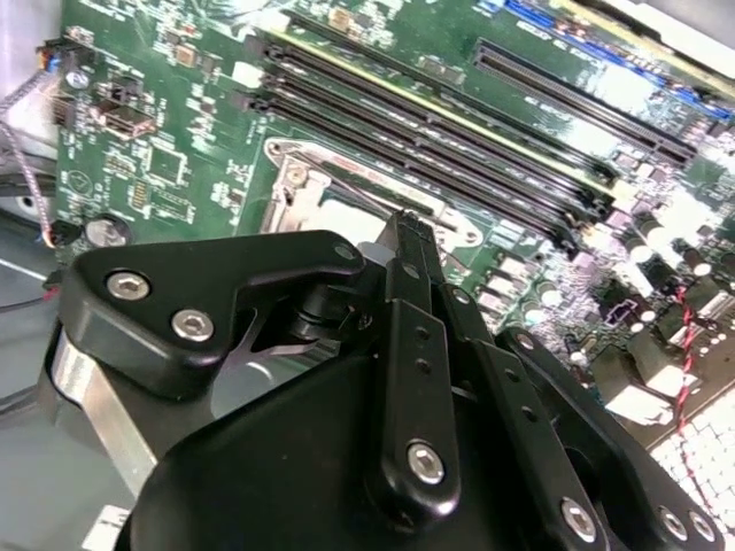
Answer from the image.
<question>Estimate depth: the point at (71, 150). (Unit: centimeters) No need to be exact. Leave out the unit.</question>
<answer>21</answer>
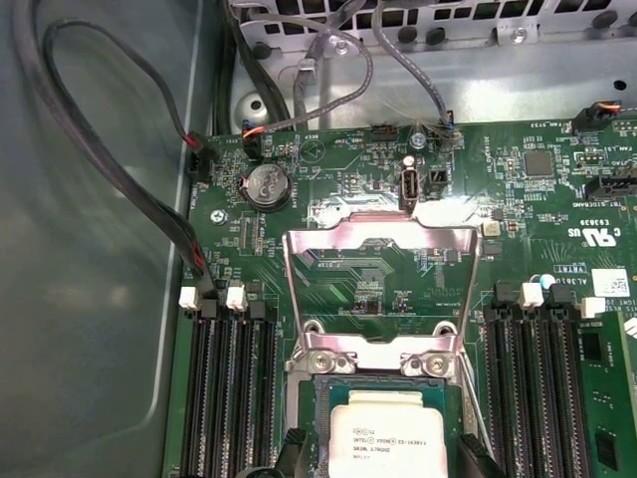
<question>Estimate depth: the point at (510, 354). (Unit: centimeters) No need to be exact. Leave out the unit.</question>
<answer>15</answer>
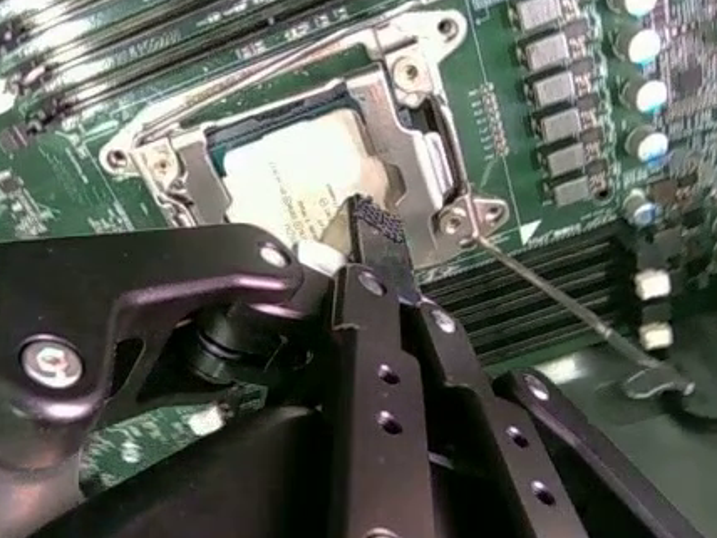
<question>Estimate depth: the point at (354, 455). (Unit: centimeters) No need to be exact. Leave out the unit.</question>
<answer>7</answer>
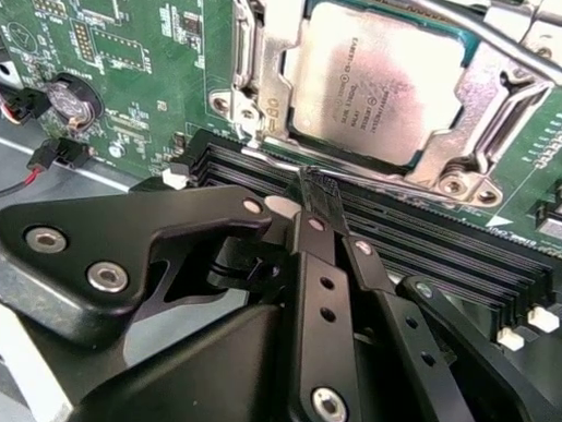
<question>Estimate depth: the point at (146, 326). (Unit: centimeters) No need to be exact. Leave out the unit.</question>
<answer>17</answer>
